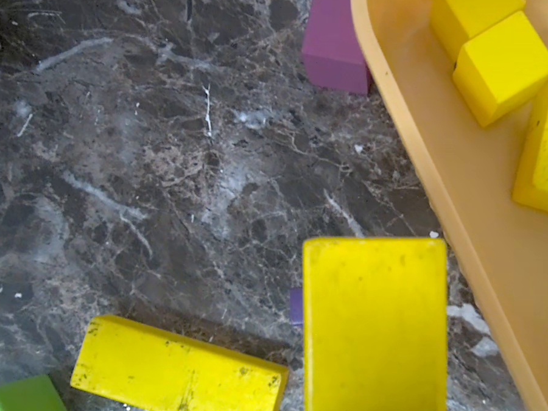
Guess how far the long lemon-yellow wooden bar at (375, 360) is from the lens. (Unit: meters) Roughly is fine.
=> 0.08
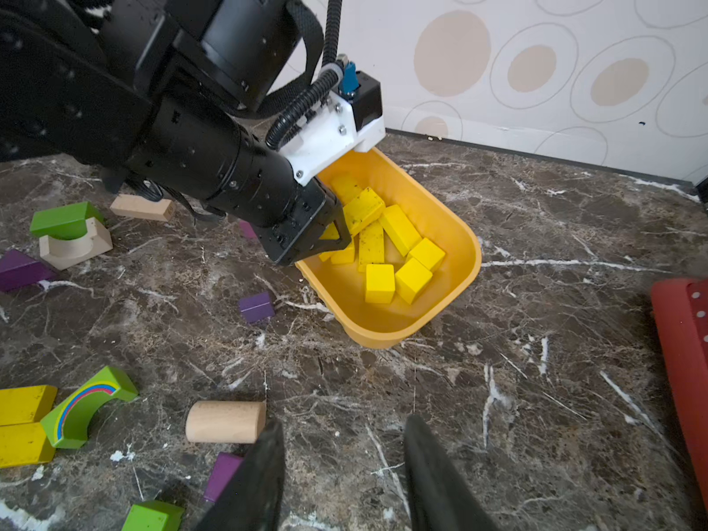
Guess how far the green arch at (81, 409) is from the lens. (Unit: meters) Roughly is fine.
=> 0.25
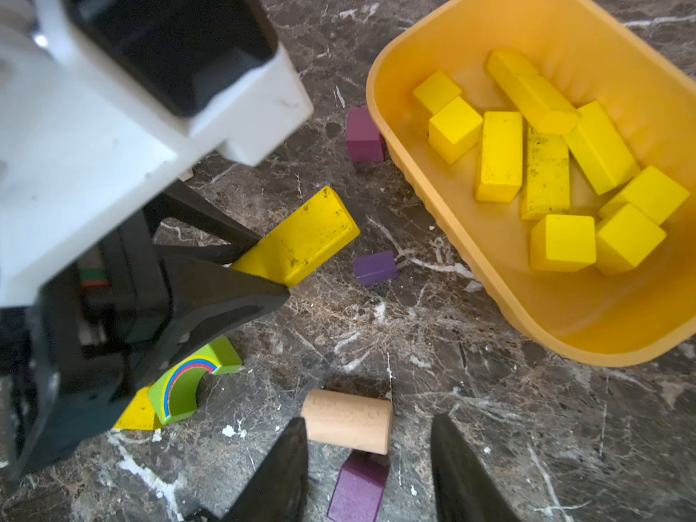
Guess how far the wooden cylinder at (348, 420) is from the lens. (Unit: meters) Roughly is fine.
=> 0.20
